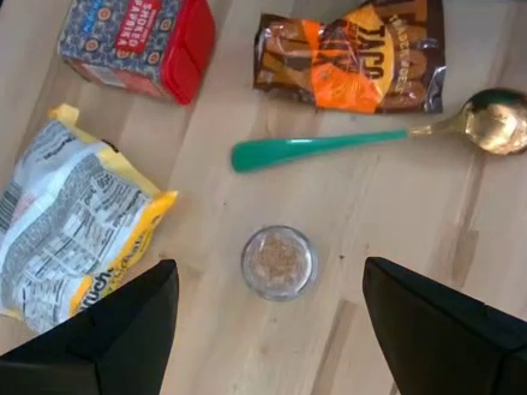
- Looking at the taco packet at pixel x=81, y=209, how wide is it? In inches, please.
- 3.6 inches
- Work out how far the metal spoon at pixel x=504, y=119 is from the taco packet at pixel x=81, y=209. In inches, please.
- 10.0 inches
